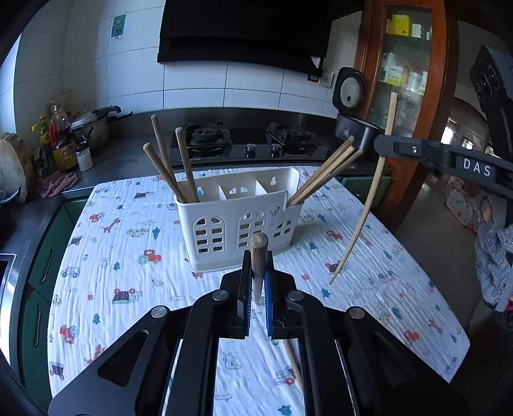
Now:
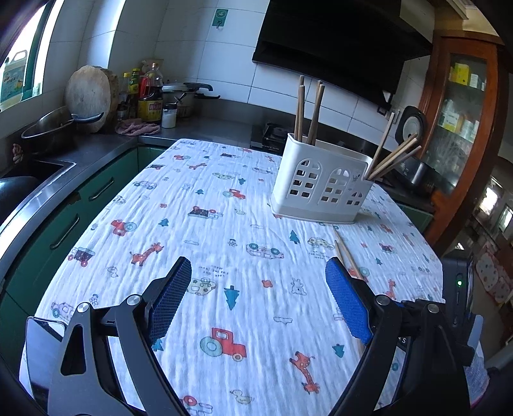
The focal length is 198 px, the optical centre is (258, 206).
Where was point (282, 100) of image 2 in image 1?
[200, 95]
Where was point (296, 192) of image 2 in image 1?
[205, 250]
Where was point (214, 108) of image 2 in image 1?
[132, 125]
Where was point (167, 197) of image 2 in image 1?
[91, 285]
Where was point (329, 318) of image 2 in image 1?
[269, 384]
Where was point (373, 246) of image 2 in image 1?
[317, 272]
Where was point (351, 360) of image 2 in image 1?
[300, 415]
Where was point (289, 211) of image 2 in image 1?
[208, 266]
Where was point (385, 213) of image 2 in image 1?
[332, 210]
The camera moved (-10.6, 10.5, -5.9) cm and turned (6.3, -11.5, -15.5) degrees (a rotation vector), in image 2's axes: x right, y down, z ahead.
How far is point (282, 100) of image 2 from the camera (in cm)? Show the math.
Same point in image 1: (200, 95)
Lens distortion: too large to triangulate
Depth by eye ~ 104.2 cm
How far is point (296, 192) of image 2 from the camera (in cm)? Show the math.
Same point in image 1: (205, 250)
Lens distortion: small
Corrected for the turn = (205, 250) rotated by (-6.3, 11.5, 15.5) degrees = (232, 261)
Shift in y = 261 - 192 = 69 px
Pixels from centre = 261 - 206 = 55 px
Depth = (focal length * move down - pixels from centre * move ahead) / shift = (198 * 10.5 - 55 * (-5.9)) / 69 = (2079 - (-324.5)) / 69 = 2403.5 / 69 = 34.8 cm
